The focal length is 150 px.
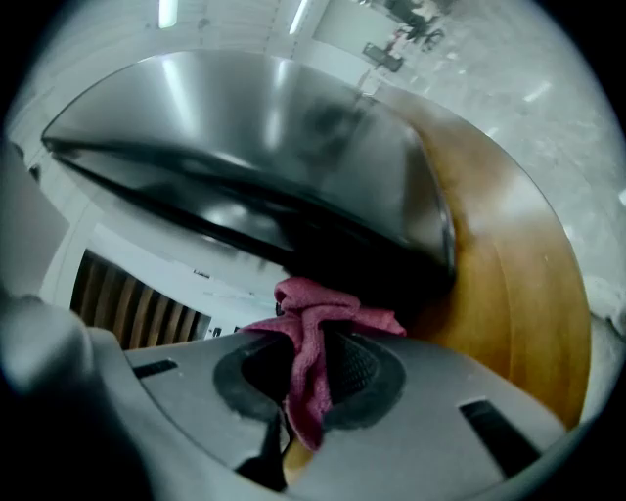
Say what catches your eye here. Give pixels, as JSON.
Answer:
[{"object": "red cloth", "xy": [313, 304]}]

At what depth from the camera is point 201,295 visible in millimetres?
1006

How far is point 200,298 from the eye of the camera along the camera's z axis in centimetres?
94.8

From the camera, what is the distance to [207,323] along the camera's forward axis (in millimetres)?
1377

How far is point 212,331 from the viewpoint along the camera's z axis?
1.35 metres
